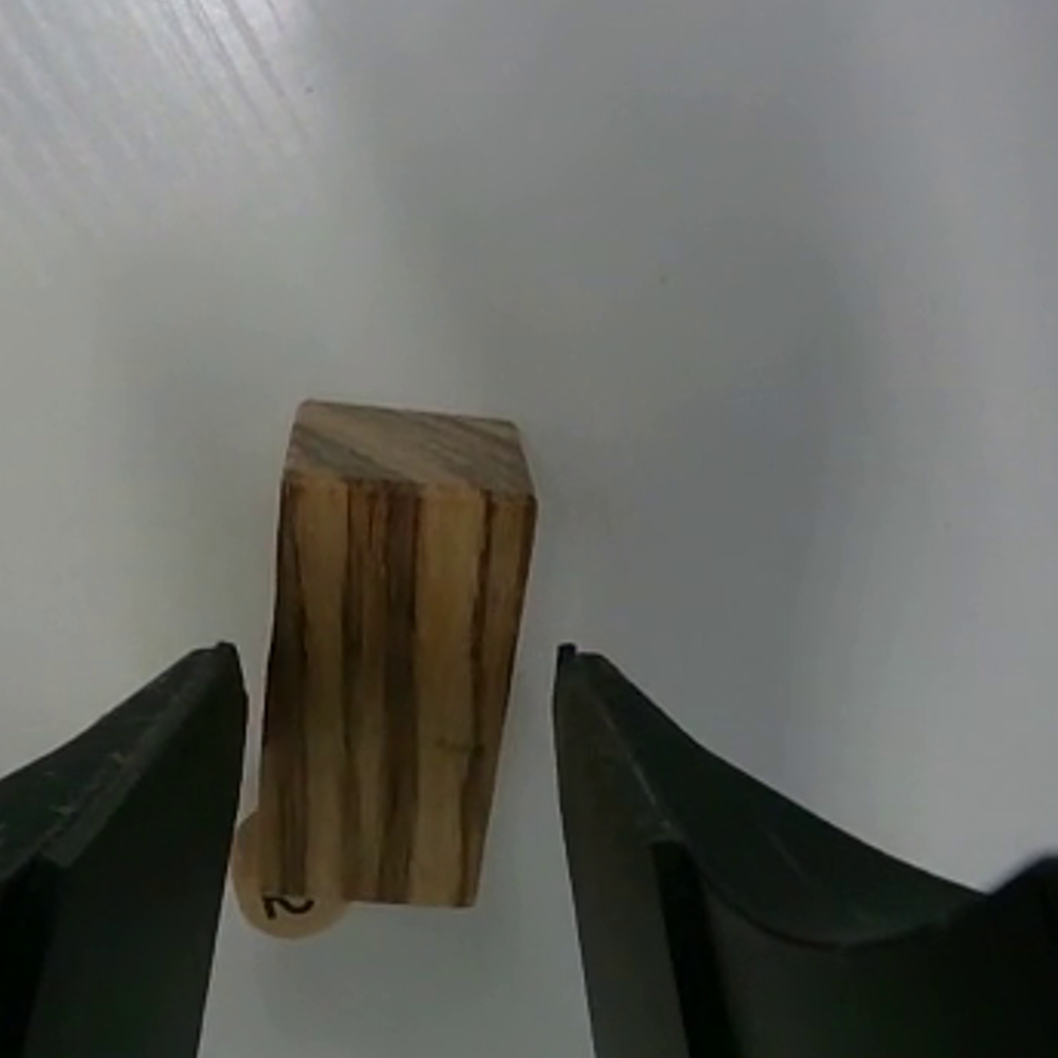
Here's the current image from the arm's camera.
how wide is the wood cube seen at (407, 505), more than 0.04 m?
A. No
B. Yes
A. No
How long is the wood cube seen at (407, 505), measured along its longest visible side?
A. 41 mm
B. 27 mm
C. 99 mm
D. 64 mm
D. 64 mm
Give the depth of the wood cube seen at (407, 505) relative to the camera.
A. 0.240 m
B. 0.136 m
B. 0.136 m
